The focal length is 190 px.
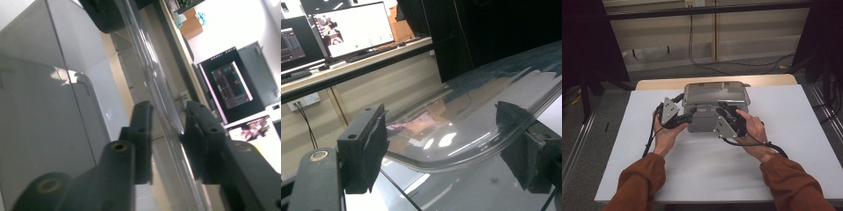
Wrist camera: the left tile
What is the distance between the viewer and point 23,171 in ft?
0.57

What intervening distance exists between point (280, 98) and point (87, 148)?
419.9 cm

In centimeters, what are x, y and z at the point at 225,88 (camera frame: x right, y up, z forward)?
(74.2, 15.0, 162.1)

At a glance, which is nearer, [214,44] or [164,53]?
[164,53]

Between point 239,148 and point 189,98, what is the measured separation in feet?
4.39

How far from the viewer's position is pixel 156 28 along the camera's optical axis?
1.49 metres

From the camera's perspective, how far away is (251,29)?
353.9 centimetres

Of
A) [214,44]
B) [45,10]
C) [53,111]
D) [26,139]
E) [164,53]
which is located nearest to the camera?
[45,10]

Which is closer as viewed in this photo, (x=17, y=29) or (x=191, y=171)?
(x=191, y=171)

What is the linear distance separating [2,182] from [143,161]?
147 mm

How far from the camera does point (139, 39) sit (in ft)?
0.35

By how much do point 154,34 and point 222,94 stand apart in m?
0.78

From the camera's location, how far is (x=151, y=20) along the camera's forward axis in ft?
4.94

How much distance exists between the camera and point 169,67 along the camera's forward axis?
1450mm

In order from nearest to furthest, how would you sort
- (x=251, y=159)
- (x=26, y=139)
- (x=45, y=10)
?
1. (x=251, y=159)
2. (x=45, y=10)
3. (x=26, y=139)

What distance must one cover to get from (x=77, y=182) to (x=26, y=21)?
0.487ft

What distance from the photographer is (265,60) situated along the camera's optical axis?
3.50 metres

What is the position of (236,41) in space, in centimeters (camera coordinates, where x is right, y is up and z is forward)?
(188.9, 126.8, 361.6)

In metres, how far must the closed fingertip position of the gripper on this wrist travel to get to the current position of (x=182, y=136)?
0.02

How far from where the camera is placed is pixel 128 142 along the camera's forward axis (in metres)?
0.07

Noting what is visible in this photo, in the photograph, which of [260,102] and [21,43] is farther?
[260,102]

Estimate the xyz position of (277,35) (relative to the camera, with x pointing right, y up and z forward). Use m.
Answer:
(2.593, 1.318, 3.419)

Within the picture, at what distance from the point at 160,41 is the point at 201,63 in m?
0.49

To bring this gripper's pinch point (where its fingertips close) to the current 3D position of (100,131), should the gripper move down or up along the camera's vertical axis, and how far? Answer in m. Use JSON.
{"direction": "down", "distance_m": 0.032}

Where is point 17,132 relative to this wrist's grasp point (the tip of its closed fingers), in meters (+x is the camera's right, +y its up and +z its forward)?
(-0.131, -0.017, 0.072)

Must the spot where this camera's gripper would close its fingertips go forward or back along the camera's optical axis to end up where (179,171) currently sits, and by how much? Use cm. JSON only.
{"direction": "back", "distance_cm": 2.2}

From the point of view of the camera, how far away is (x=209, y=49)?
12.374 feet
